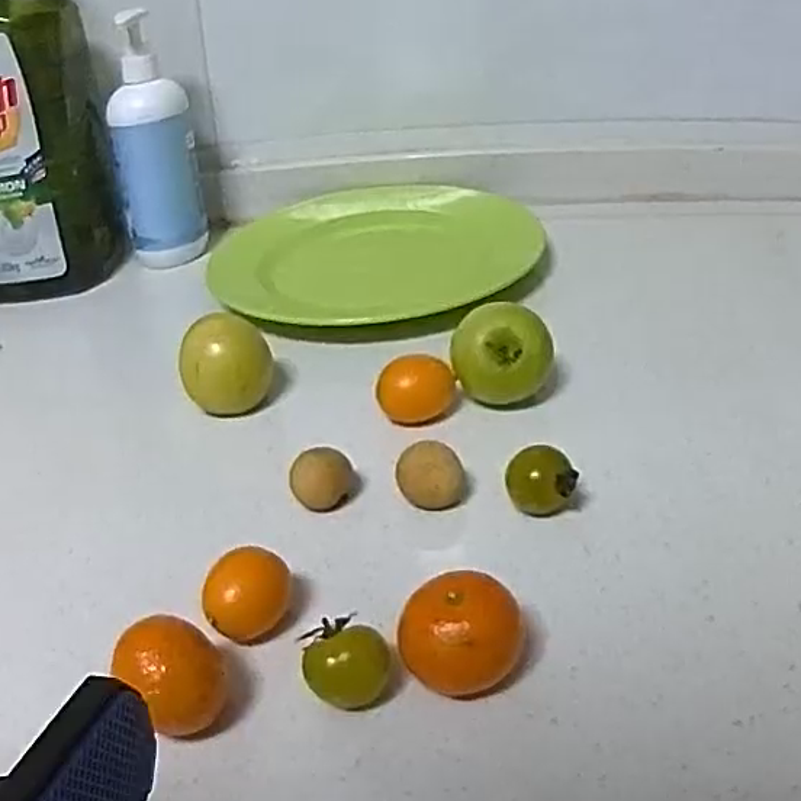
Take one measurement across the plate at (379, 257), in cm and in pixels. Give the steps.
True size ≈ 22.2 cm
Edges: (207, 275), (547, 249)
Size in the image = sqrt((547 - 207)^2 + (275 - 249)^2) = 341 px
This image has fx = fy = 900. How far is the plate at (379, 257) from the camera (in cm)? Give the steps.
Depth = focal length * true size / size in the image = 900 * 22.2 / 341 = 58.6 cm
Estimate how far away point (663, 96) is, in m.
0.655
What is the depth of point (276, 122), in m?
0.652
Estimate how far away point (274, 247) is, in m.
0.602
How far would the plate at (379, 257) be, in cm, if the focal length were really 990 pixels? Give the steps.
Depth = focal length * true size / size in the image = 990 * 22.2 / 341 = 64.5 cm
